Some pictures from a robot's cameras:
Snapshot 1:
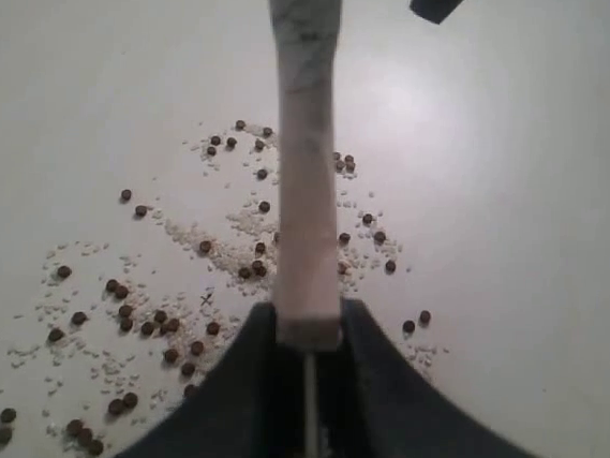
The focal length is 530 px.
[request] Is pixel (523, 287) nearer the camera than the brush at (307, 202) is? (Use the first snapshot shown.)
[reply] no
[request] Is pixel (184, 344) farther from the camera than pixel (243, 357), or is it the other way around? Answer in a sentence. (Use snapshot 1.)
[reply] Given pixel (184, 344) and pixel (243, 357), the farther one from the lens is pixel (184, 344).
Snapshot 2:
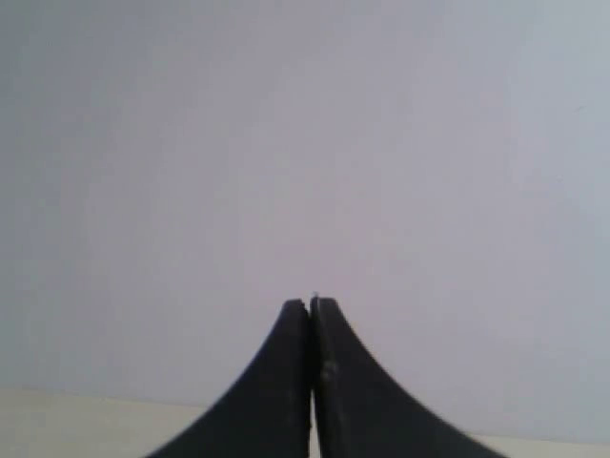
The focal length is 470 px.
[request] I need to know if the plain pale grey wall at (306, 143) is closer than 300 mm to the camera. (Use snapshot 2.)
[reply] no
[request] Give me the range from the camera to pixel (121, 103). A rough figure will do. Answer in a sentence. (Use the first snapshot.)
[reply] The camera is separated from pixel (121, 103) by 433 mm.
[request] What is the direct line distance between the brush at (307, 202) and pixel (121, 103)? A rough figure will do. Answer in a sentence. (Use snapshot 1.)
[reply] The direct distance between the brush at (307, 202) and pixel (121, 103) works out to 379 mm.
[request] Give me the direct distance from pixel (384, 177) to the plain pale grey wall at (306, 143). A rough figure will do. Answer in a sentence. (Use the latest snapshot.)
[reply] distance from pixel (384, 177) to the plain pale grey wall at (306, 143) is roughly 108 mm
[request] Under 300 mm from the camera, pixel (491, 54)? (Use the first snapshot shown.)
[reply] no
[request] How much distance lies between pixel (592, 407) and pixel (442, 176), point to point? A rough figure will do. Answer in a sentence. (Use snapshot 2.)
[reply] Measured in 3D, the distance from pixel (592, 407) to pixel (442, 176) is 389 mm.
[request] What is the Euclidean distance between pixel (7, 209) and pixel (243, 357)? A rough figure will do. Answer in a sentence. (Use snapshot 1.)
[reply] A string stretched from pixel (7, 209) to pixel (243, 357) would measure 328 mm.
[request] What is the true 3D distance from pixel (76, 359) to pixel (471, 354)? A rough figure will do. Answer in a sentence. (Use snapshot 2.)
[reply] A straight line from pixel (76, 359) to pixel (471, 354) would be 546 mm long.
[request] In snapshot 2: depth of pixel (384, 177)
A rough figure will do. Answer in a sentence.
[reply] The distance between the lens and pixel (384, 177) is 597 mm.
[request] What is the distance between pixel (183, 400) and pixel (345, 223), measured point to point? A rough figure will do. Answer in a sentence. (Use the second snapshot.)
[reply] Going straight from pixel (183, 400) to pixel (345, 223) covers 344 mm.
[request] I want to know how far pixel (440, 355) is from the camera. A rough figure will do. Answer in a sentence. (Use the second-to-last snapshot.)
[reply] From where the picture was taken, pixel (440, 355) is about 340 mm away.
